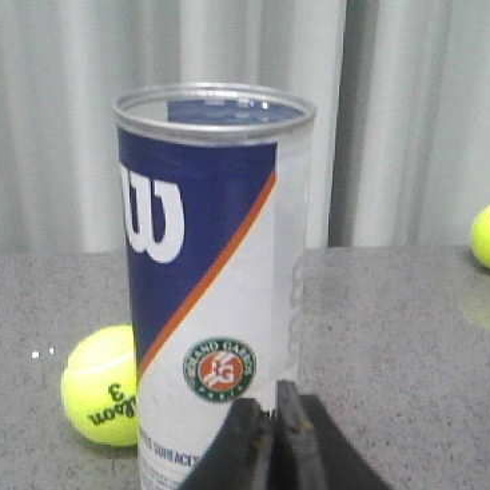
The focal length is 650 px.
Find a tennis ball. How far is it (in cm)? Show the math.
Pixel: (100, 377)
Edges: (97, 332), (100, 444)
Size in pixels = sqrt((100 - 97)**2 + (444 - 332)**2) = 112 px
Actual size ~ 6.2 cm
Depth = focal length * actual size / size in pixels = 650 * 6.2 / 112 = 36.0 cm
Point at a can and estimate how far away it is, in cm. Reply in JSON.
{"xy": [212, 154], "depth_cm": 21.3}
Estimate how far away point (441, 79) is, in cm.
64.3
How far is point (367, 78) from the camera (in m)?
0.61
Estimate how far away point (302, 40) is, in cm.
58.6
